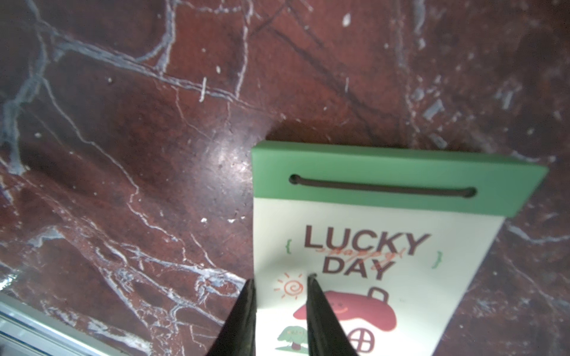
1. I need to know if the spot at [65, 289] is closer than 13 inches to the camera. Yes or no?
yes
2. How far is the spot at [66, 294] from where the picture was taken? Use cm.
15 centimeters
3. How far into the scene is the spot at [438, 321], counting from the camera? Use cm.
10 centimeters
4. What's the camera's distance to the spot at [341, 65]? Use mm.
74 millimeters
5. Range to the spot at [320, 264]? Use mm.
88 millimeters
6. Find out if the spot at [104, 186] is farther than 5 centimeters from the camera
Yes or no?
yes
